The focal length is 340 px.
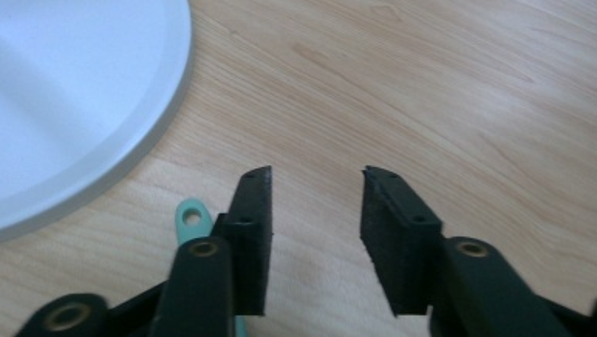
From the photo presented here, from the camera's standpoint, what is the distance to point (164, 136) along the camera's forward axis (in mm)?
159

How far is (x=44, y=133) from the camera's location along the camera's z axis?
0.140m

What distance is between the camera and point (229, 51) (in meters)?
0.184

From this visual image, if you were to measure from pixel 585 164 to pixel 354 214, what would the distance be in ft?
0.475

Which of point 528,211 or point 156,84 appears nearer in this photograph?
point 156,84

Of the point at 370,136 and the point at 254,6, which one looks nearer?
the point at 370,136

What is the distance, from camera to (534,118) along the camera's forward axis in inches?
8.00

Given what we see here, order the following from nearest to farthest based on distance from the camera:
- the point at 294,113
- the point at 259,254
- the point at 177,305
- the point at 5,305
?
the point at 177,305, the point at 259,254, the point at 5,305, the point at 294,113

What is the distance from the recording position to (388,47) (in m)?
0.205

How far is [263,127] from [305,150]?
2.4 cm

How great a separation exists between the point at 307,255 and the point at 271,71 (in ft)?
0.326

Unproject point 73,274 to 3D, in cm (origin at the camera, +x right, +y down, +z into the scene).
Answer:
(-9.1, 4.3, 13.2)

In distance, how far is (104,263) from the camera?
135mm

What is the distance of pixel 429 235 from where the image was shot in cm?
7.4

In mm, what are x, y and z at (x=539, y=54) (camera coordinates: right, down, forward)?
(158, -75, 225)

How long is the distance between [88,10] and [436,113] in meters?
0.191

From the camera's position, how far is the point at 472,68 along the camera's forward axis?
8.25 inches

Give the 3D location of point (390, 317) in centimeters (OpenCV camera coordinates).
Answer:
(4.0, 6.5, 14.6)

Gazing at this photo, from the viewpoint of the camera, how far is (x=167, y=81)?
158mm

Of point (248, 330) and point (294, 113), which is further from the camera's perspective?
point (294, 113)

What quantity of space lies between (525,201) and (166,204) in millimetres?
182

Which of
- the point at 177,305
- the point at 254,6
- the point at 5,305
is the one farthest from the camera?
the point at 254,6

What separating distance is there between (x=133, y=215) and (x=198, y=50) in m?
0.094
